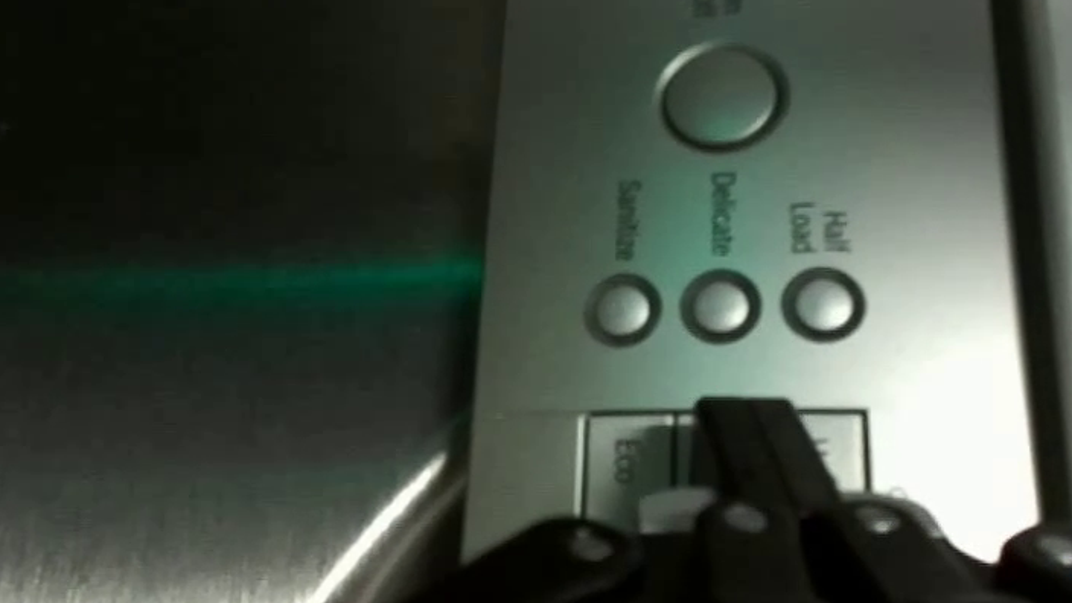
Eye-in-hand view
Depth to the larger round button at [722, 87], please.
Approx. 20.4cm
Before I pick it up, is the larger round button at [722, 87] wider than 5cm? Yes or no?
No
